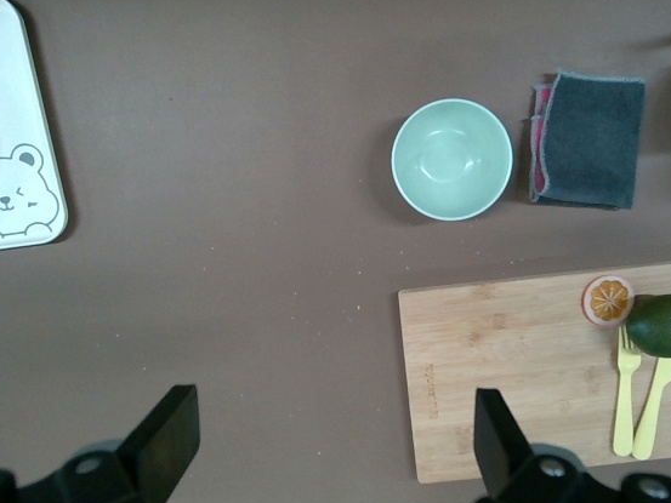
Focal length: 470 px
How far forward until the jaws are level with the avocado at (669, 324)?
Approx. 29.5 cm.
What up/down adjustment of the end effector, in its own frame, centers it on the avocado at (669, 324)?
Down: 7.1 cm.
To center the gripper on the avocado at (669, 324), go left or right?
Right.
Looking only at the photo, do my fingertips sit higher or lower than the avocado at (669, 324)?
Lower.
